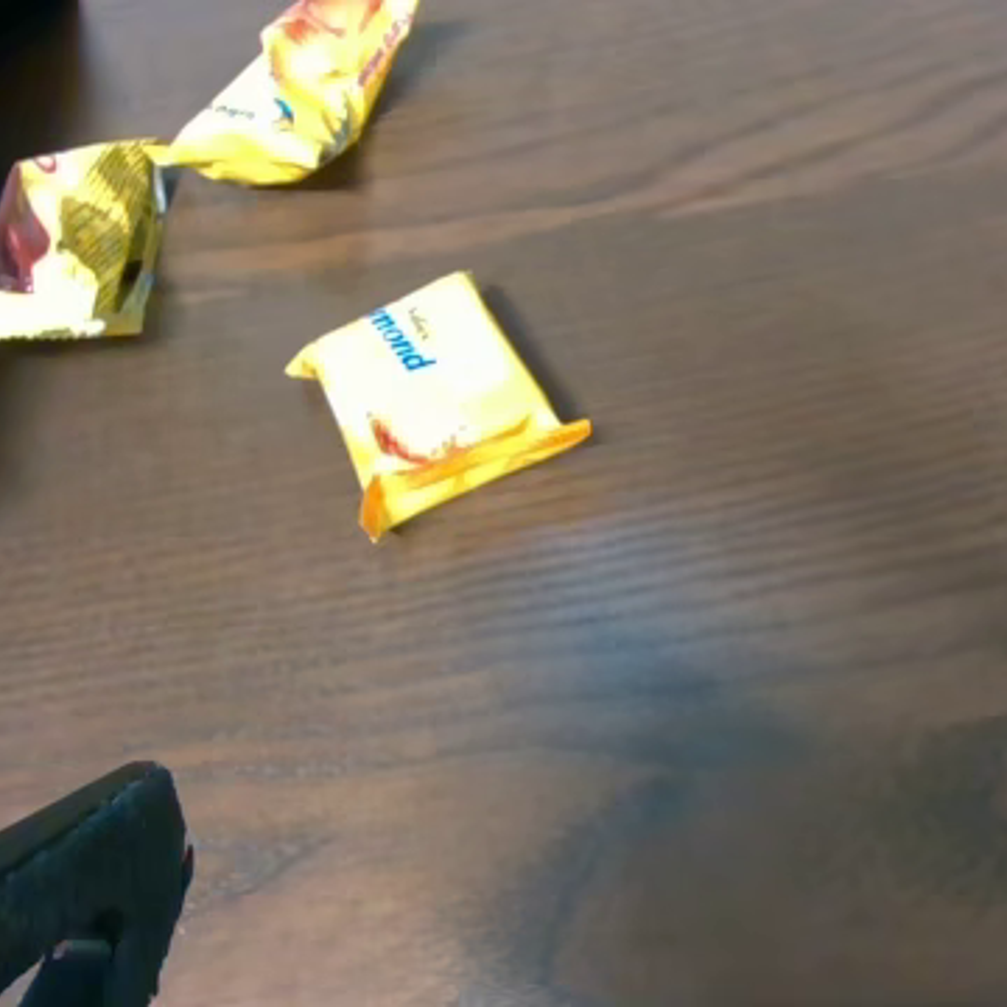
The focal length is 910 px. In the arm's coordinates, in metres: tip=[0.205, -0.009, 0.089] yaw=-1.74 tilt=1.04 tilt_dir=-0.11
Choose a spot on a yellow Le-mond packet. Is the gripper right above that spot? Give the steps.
Yellow Le-mond packet: at (437, 404)
Where the gripper would land: (660, 971)
Offset right in the image ≈ -0.051 m
Offset up in the image ≈ 0.125 m
Image right, in the arm's axes = (cos(yaw), sin(yaw)) = (cos(-1.74), sin(-1.74)) = (-0.168, -0.986)
Image up, in the arm's axes = (-sin(yaw), cos(yaw)) = (0.986, -0.168)
Move = offset right × image right + offset up × image up = -0.051 × (-0.168, -0.986) + 0.125 × (0.986, -0.168) = (0.132, 0.029) m
New position = tip + move = (0.205, -0.009) + (0.132, 0.029) = (0.337, 0.020) m
Length of the move = √(0.132² + 0.029²) = 0.135 m
Lined up (within 0.02 m)? 0.135 ≥ 0.02, so no
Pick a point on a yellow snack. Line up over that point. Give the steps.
Yellow snack: at (60, 281)
Where the gripper would land: (660, 971)
Offset right in the image ≈ -0.166 m
Offset up in the image ≈ 0.175 m
Image right, in the arm's axes = (cos(yaw), sin(yaw)) = (cos(-1.74), sin(-1.74)) = (-0.168, -0.986)
Image up, in the arm's axes = (-sin(yaw), cos(yaw)) = (0.986, -0.168)
Move = offset right × image right + offset up × image up = -0.166 × (-0.168, -0.986) + 0.175 × (0.986, -0.168) = (0.200, 0.134) m
New position = tip + move = (0.205, -0.009) + (0.200, 0.134) = (0.405, 0.125) m
Length of the move = √(0.200² + 0.134²) = 0.241 m
Lined up already (within 0.02 m)? 0.241 ≥ 0.02, so no
